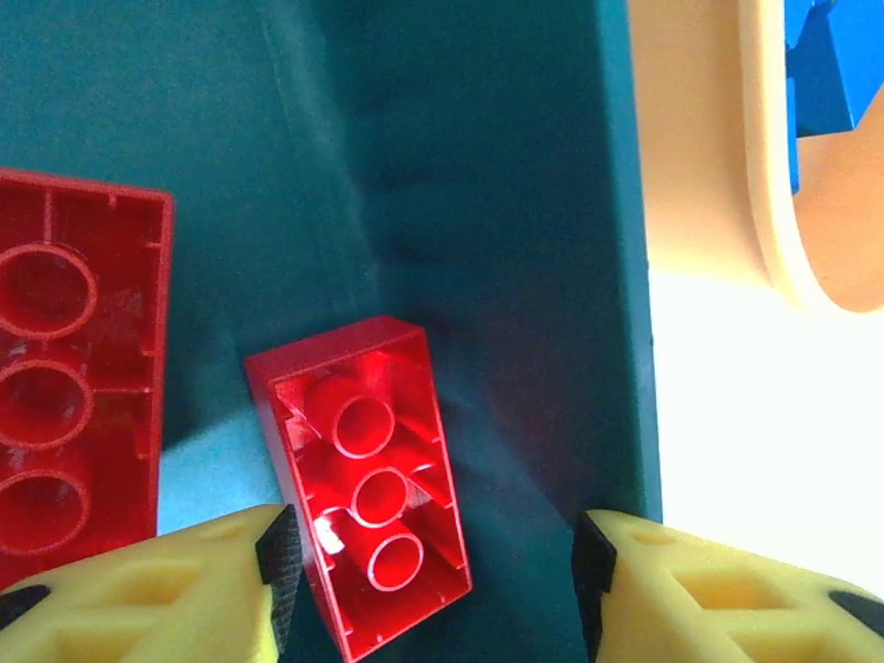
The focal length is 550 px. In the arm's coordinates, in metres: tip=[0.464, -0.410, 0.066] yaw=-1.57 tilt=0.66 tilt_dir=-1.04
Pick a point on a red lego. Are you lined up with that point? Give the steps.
Red lego: at (362, 475)
Where the gripper would land, going straight down: (382, 493)
Gap right in the picture ~ -0.005 m
Gap up in the picture ~ 0.005 m
Picture right, in the arm's axes = (cos(yaw), sin(yaw)) = (cos(-1.57), sin(-1.57)) = (0.001, -1.000)
Picture up, in the arm's axes = (-sin(yaw), cos(yaw)) = (1.000, 0.001)
Move = gap right * picture right + gap up * picture up = -0.005 * (0.001, -1.000) + 0.005 * (1.000, 0.001) = (0.005, 0.005) m
New position = tip + move = (0.464, -0.410) + (0.005, 0.005) = (0.469, -0.405) m
Distance to move = sqrt(0.005**2 + 0.005**2) = 0.007 m
Lined up (within 0.02 m)? 0.007 < 0.02, so yes
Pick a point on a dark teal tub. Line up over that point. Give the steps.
Dark teal tub: at (482, 194)
Where the gripper would land, going straight down: (382, 493)
Gap right in the picture ~ 0.009 m
Gap up in the picture ~ 0.058 m
Picture right, in the arm's axes = (cos(yaw), sin(yaw)) = (cos(-1.57), sin(-1.57)) = (0.001, -1.000)
Picture up, in the arm's axes = (-sin(yaw), cos(yaw)) = (1.000, 0.001)
Move = gap right * picture right + gap up * picture up = 0.009 * (0.001, -1.000) + 0.058 * (1.000, 0.001) = (0.058, -0.009) m
New position = tip + move = (0.464, -0.410) + (0.058, -0.009) = (0.522, -0.419) m
Distance to move = sqrt(0.058**2 + (-0.009)**2) = 0.059 m
Lined up to begin with (within 0.02 m)? 0.059 >= 0.02, so no
